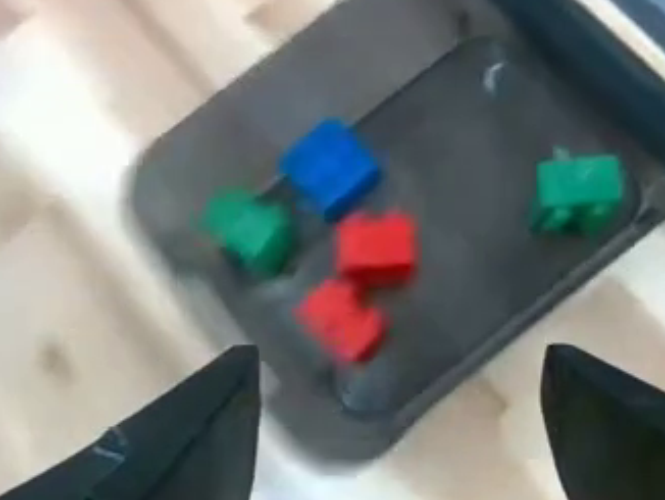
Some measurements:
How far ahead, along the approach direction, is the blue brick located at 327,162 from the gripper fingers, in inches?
7.9 in in the pointing direction.
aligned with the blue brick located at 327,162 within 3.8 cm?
yes
